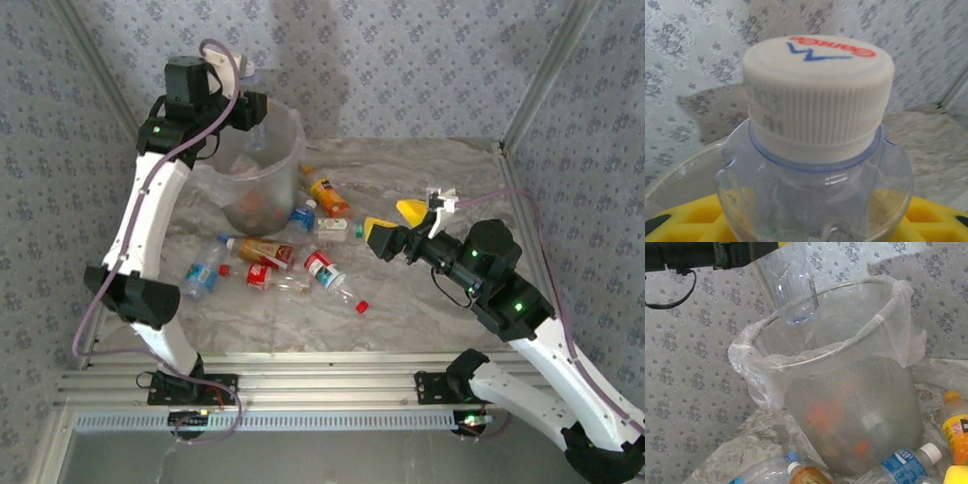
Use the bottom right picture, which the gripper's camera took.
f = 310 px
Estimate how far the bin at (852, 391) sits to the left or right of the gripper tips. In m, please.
0.086 m right.
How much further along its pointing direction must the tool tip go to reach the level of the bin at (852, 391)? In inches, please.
11.8 in.
